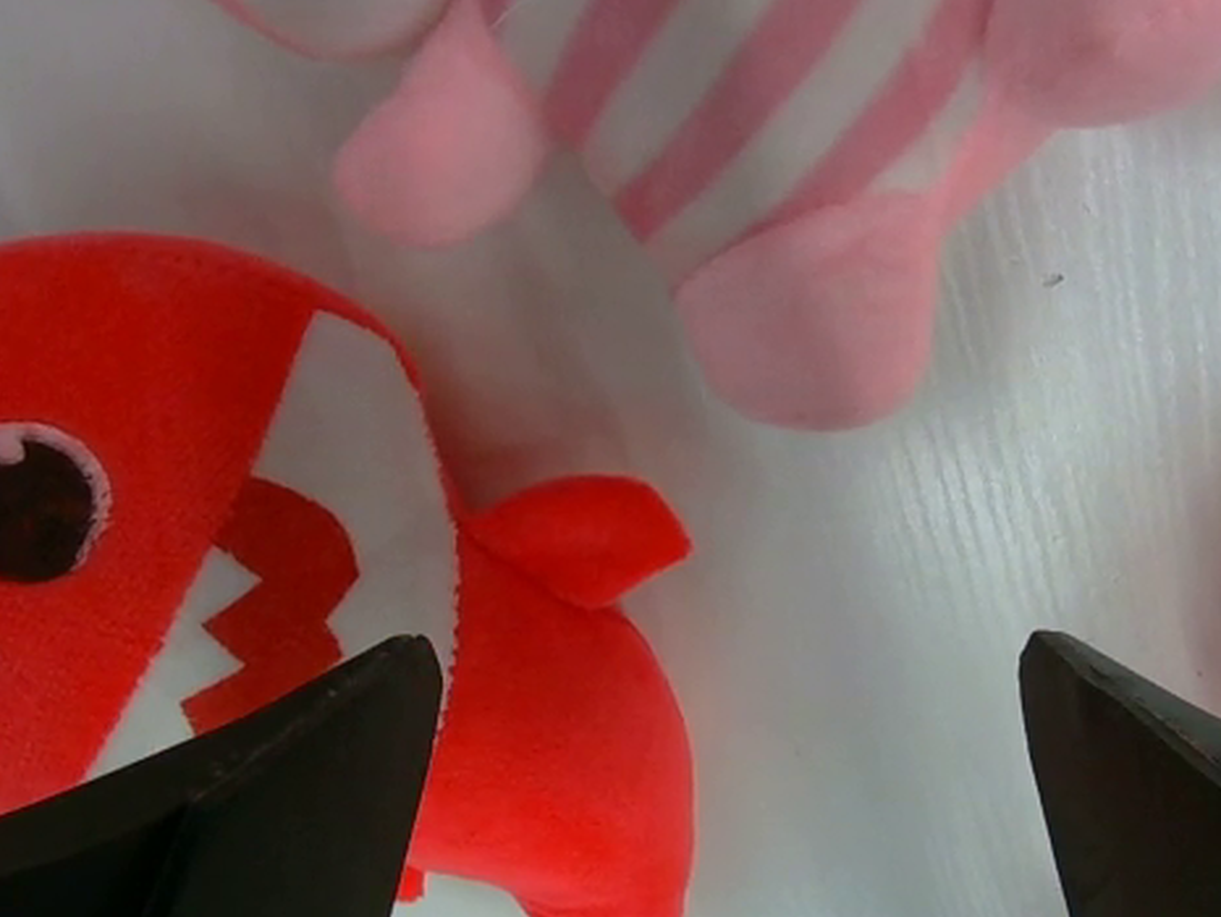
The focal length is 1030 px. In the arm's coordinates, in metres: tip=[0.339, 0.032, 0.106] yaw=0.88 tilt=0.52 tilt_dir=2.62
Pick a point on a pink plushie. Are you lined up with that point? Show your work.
Pink plushie: pixel (795, 85)
Where the gripper would land: (767, 478)
Offset right in the picture: about 0.008 m
Offset up in the picture: about 0.078 m
Picture right, in the arm's axes = (cos(yaw), sin(yaw)) = (cos(0.88), sin(0.88)) = (0.637, 0.771)
Picture up, in the arm's axes = (-sin(yaw), cos(yaw)) = (-0.771, 0.637)
Move = offset right * picture right + offset up * picture up = 0.008 * (0.637, 0.771) + 0.078 * (-0.771, 0.637) = (-0.055, 0.056) m
Goal = tip + move = (0.339, 0.032) + (-0.055, 0.056) = (0.284, 0.088) m
Length of the move = sqrt((-0.055)^2 + 0.056^2) = 0.078 m
Lined up (within 0.02 m)? 0.078 >= 0.02, so no
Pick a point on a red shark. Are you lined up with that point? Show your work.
Red shark: pixel (161, 488)
Where the gripper would land: (767, 478)
Offset right in the picture: about -0.085 m
Offset up in the picture: about 0.023 m
Picture right, in the arm's axes = (cos(yaw), sin(yaw)) = (cos(0.88), sin(0.88)) = (0.637, 0.771)
Picture up, in the arm's axes = (-sin(yaw), cos(yaw)) = (-0.771, 0.637)
Move = offset right * picture right + offset up * picture up = -0.085 * (0.637, 0.771) + 0.023 * (-0.771, 0.637) = (-0.072, -0.051) m
Goal = tip + move = (0.339, 0.032) + (-0.072, -0.051) = (0.267, -0.019) m
Length of the move = sqrt((-0.072)^2 + (-0.051)^2) = 0.088 m
Lined up (within 0.02 m)? 0.088 >= 0.02, so no
